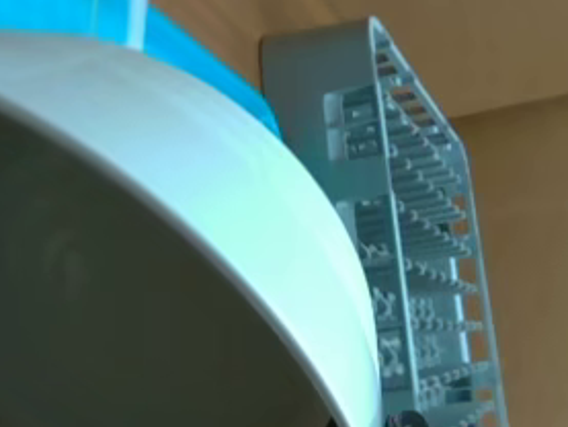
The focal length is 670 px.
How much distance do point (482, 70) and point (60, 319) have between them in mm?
952

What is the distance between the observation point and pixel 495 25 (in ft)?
2.858

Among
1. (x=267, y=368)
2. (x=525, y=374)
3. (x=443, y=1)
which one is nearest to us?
(x=267, y=368)

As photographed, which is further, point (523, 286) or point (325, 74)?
point (523, 286)

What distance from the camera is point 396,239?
0.531 metres

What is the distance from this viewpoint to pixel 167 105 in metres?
0.086

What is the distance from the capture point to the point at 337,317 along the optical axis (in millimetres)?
82

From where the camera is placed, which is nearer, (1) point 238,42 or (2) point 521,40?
(1) point 238,42

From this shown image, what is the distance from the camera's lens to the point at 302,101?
0.578 meters

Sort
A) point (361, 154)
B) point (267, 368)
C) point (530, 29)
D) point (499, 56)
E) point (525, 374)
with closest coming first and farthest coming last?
point (267, 368), point (361, 154), point (530, 29), point (499, 56), point (525, 374)

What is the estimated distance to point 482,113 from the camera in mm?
1226

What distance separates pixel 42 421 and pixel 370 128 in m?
0.439

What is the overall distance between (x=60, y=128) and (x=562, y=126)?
4.050 feet

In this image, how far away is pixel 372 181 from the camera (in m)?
0.544

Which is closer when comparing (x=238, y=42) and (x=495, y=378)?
(x=238, y=42)

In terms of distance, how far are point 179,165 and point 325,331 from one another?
0.025 metres

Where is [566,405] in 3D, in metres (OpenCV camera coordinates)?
(0.477, 0.324, 1.070)

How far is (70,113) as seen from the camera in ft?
0.230

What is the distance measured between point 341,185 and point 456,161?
0.470 meters

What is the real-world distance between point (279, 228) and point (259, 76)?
1.711 feet

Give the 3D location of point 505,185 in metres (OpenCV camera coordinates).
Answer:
(0.409, -0.051, 1.187)

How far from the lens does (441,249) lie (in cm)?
86.3

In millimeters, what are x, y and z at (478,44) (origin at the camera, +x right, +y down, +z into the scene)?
(278, -241, 917)
